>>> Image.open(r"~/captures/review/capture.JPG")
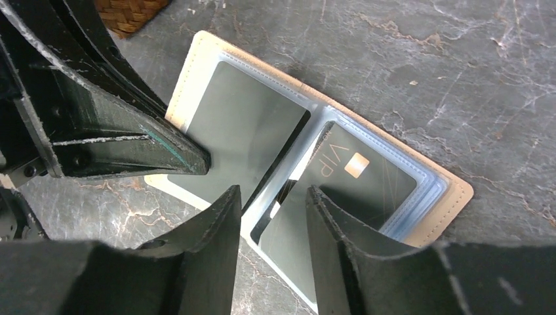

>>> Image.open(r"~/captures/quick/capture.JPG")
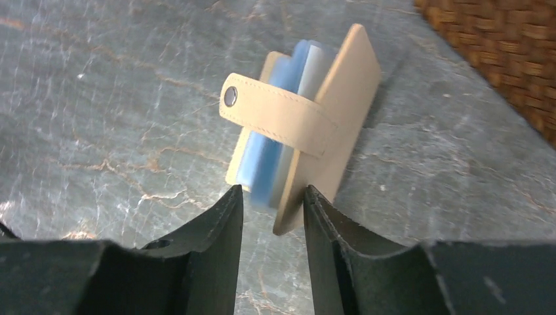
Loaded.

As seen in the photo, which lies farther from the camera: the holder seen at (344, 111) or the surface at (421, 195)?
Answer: The surface at (421, 195)
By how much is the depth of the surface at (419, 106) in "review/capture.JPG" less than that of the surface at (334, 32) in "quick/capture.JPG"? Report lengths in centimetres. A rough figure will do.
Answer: 6 centimetres
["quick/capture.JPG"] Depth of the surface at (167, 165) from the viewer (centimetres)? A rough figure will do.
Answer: 23 centimetres
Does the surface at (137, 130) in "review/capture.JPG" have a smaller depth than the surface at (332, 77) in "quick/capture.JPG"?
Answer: Nope
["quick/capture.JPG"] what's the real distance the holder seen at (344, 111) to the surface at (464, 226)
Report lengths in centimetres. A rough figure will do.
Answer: 12 centimetres
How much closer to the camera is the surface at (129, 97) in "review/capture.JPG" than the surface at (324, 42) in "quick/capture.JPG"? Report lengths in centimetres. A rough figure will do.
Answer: 6 centimetres
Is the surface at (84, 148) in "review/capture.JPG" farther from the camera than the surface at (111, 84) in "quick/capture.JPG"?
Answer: Nope
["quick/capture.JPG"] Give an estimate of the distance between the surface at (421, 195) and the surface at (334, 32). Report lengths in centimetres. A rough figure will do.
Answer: 13 centimetres
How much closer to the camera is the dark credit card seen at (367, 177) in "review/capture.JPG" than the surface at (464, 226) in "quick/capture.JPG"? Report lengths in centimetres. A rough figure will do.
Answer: 5 centimetres
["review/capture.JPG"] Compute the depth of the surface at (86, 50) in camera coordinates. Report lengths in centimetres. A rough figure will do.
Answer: 14 centimetres
